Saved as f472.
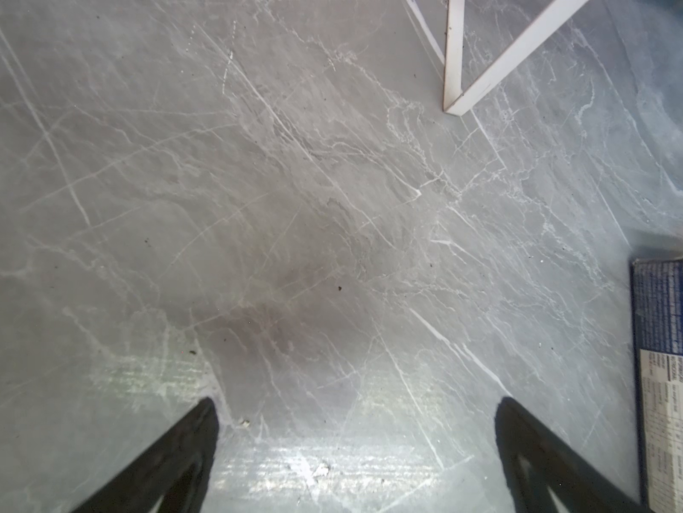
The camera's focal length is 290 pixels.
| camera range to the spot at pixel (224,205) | 15.2cm |
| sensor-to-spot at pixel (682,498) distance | 17.5cm |
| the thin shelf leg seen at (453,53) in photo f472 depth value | 18.7cm |
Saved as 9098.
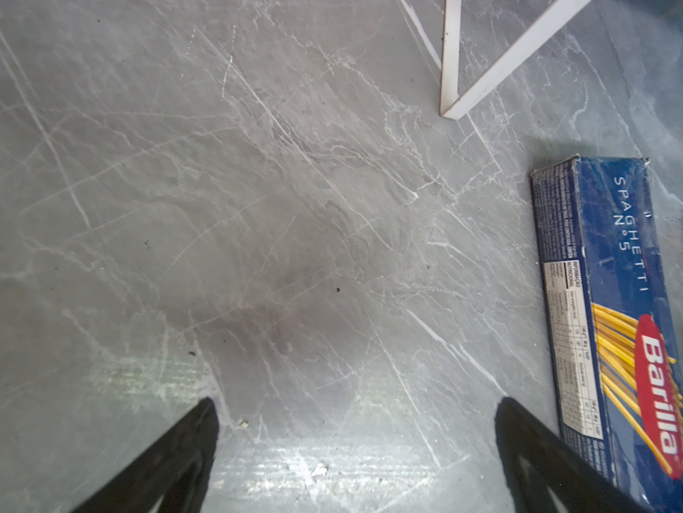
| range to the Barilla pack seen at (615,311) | 16.2cm |
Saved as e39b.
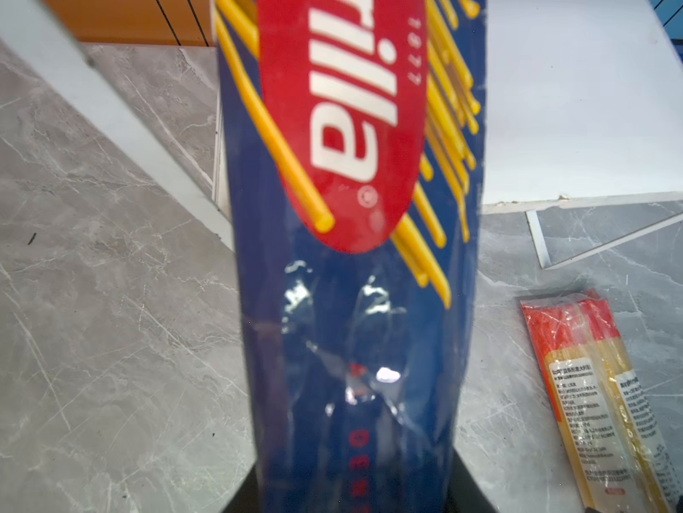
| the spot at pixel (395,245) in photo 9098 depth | 17.3cm |
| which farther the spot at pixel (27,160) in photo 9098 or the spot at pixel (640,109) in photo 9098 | The spot at pixel (640,109) in photo 9098 |
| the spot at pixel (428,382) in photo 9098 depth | 17.0cm |
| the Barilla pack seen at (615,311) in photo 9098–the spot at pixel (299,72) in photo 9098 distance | 23.0cm |
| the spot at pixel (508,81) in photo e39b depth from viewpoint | 16.6cm |
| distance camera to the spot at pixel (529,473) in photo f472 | 7.9cm |
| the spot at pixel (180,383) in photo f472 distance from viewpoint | 14.2cm |
